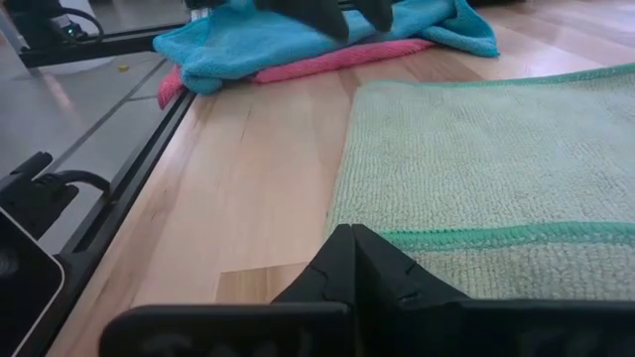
Lining my fingers up with the turquoise towel at pixel (241, 41) takes a sideways move of 0.084 meters left.
Straight-line range from the fingertips to the soft light green microfiber towel at pixel (486, 177): 0.081 meters.
The end effector points straight at the pink towel at pixel (362, 54) after shifting 0.028 meters right and 0.061 meters up.
